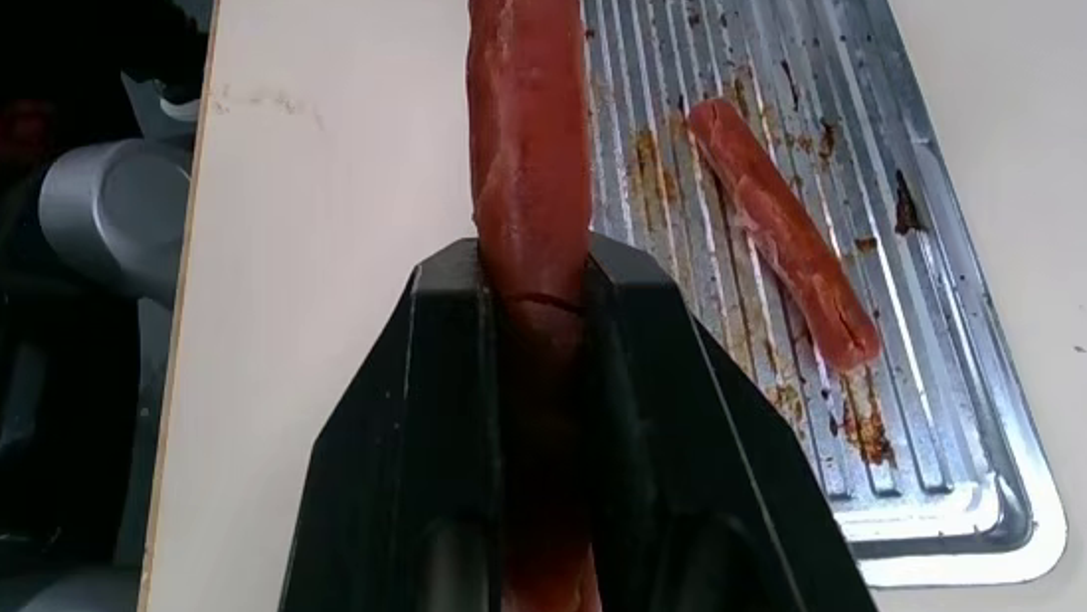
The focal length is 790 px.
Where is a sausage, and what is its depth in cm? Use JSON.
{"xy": [781, 224], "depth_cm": 22.8}
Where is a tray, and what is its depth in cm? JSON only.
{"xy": [753, 10], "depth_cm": 27.6}
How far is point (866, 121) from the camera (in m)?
0.252
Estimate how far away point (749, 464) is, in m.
0.060
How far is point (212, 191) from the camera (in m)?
0.289
